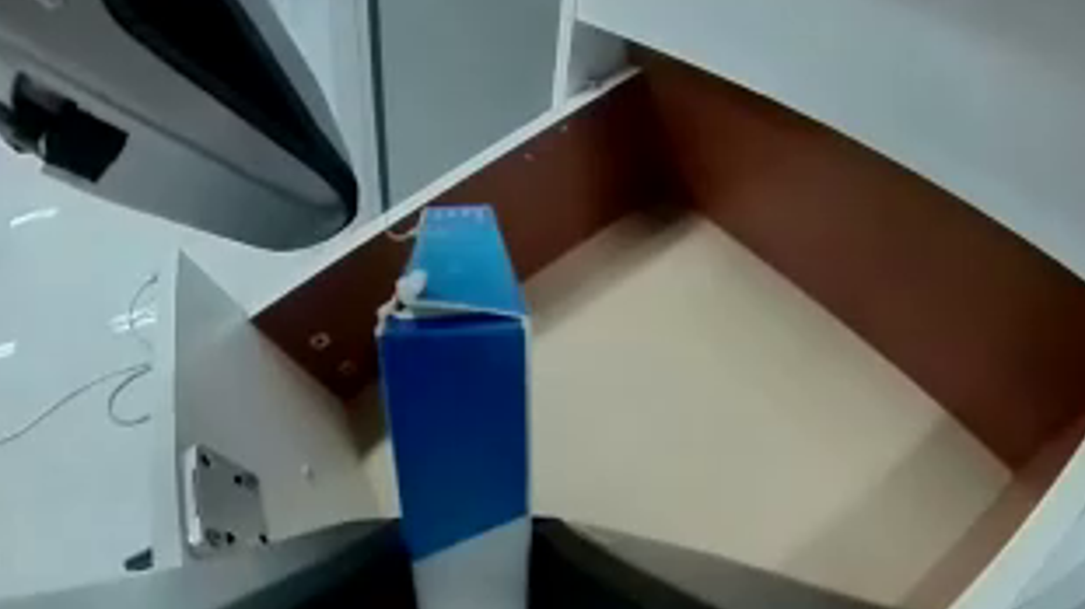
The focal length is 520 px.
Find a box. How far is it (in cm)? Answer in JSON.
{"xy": [456, 327], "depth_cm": 8.4}
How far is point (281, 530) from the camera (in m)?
0.187
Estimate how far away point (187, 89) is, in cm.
10.6
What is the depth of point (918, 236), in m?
0.185
